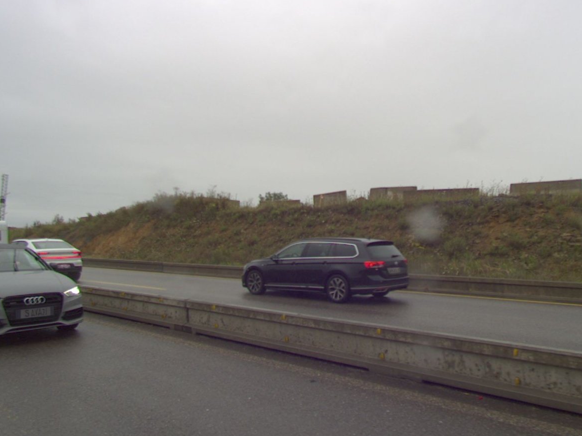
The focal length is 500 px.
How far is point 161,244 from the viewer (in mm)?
32931

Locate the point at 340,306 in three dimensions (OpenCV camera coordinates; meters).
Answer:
(1.07, 1.84, 10.55)

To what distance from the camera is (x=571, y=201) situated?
19.3m

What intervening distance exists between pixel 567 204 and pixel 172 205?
25675 mm

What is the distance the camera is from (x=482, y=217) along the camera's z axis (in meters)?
20.2

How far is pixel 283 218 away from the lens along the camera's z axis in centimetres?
2866

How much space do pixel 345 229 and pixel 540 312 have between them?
15.4 meters

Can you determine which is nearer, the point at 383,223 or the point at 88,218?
the point at 383,223

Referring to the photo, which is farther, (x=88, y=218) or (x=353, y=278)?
(x=88, y=218)

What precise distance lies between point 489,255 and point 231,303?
11338 millimetres

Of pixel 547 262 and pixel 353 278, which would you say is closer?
pixel 353 278

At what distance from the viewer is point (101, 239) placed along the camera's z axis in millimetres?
44212

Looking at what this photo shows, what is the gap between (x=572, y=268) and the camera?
16.3m

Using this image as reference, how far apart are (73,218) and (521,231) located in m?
53.8

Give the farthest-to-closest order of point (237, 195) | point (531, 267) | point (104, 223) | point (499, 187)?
point (104, 223)
point (237, 195)
point (499, 187)
point (531, 267)

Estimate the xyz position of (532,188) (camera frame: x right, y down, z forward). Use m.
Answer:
(11.87, -1.45, 23.72)

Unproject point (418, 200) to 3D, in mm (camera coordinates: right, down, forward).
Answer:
(6111, -838, 23554)

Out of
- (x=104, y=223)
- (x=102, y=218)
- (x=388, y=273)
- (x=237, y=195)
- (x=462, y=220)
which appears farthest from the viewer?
(x=102, y=218)

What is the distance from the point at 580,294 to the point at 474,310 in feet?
9.65

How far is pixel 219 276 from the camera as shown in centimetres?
1943

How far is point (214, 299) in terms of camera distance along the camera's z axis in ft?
40.1

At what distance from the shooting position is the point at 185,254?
30.0 metres

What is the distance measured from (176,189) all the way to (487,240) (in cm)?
2312
